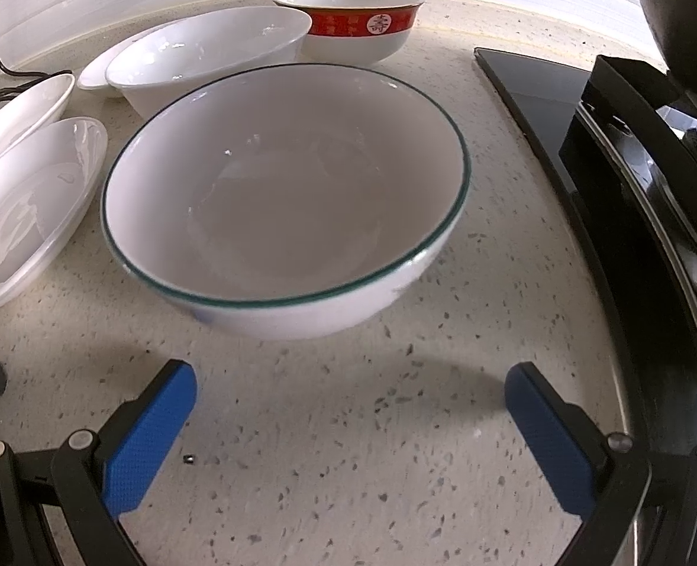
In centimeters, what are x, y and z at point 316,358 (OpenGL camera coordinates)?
(-1.1, -2.6, -12.3)

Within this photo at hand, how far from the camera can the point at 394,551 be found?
89 millimetres

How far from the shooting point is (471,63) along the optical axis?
0.836 ft

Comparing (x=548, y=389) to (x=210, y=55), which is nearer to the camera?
(x=548, y=389)

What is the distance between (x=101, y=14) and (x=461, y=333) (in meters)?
0.446

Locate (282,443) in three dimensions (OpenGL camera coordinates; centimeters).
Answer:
(-2.1, -5.1, -10.7)

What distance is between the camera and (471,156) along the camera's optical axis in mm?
184

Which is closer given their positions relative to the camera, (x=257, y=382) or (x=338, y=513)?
(x=338, y=513)

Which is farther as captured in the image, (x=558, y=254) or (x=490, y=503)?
(x=558, y=254)

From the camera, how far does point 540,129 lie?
19.3 centimetres

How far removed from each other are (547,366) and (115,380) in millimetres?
163

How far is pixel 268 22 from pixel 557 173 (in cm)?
17.9

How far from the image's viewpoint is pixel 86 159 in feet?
0.567

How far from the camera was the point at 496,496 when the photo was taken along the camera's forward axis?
9.8 centimetres

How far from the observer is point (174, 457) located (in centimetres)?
10.2

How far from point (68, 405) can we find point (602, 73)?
1.131 ft

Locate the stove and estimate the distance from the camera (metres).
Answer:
(641, 222), 0.156 metres

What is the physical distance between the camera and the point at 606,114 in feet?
0.590
